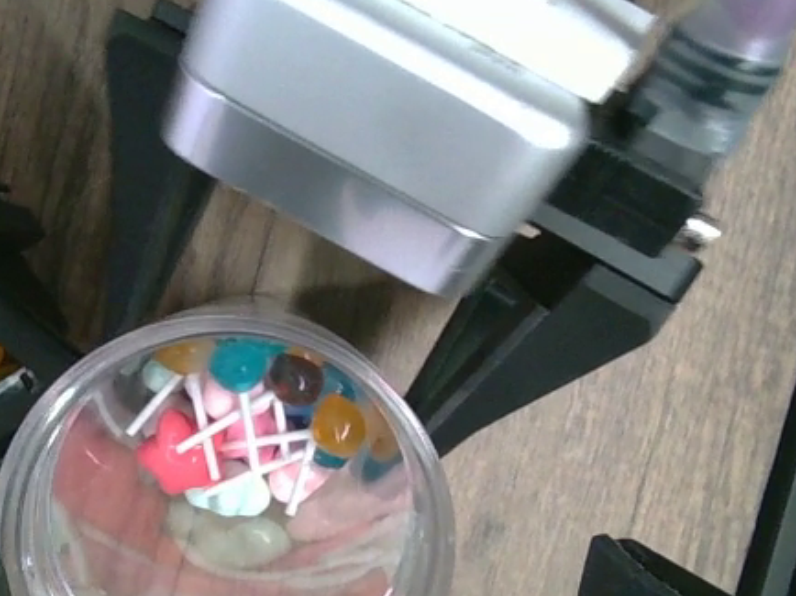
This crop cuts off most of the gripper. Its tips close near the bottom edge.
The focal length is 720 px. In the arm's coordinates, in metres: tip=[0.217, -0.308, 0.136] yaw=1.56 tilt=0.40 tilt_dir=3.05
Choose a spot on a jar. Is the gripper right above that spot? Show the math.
Jar: pixel (197, 573)
Where the gripper would land: (283, 449)
Offset right in the image ~ -0.023 m
Offset up in the image ~ -0.033 m
Image right, in the arm's axes = (cos(yaw), sin(yaw)) = (cos(1.56), sin(1.56)) = (0.011, 1.000)
Image up, in the arm's axes = (-sin(yaw), cos(yaw)) = (-1.000, 0.011)
Move = offset right * image right + offset up * image up = -0.023 * (0.011, 1.000) + (-0.033) * (-1.000, 0.011) = (0.033, -0.023) m
Goal = tip + move = (0.217, -0.308) + (0.033, -0.023) = (0.250, -0.331) m
Length of the move = sqrt(0.033**2 + (-0.023)**2) = 0.040 m
Lined up (within 0.02 m)? 0.040 >= 0.02, so no
